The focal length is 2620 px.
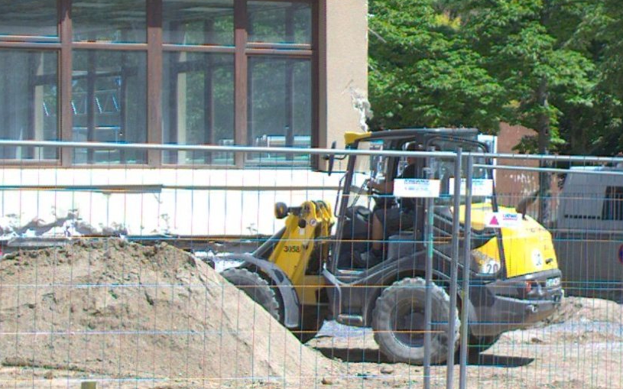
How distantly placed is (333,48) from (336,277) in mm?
9683

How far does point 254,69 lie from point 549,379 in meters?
12.3

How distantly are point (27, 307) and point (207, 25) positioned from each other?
58.8 ft

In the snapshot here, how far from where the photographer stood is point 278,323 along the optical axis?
25240mm

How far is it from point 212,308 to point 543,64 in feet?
102

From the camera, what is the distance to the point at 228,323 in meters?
24.9

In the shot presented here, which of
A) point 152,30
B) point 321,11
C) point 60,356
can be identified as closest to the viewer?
point 60,356

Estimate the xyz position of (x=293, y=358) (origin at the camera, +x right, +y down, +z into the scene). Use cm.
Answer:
(-16, 156, 2494)

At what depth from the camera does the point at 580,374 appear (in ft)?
87.3

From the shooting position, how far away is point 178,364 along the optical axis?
24.5 metres

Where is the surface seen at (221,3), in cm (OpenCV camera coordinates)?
(-127, -269, 3712)

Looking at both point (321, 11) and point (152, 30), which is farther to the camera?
point (152, 30)

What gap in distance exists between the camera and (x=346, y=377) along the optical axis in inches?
985

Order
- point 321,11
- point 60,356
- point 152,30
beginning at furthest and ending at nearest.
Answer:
point 152,30 > point 321,11 > point 60,356

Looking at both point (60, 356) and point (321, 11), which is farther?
point (321, 11)

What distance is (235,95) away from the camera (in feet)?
136

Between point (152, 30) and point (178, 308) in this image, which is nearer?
point (178, 308)

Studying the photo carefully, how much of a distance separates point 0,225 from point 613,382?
7230mm

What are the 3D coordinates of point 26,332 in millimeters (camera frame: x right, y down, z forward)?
(-2722, 1301, 24981)

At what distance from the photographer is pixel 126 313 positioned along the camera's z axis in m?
25.0

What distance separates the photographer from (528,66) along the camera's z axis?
2267 inches

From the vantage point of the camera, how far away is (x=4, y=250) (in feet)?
94.3

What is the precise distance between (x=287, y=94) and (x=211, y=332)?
40.3ft
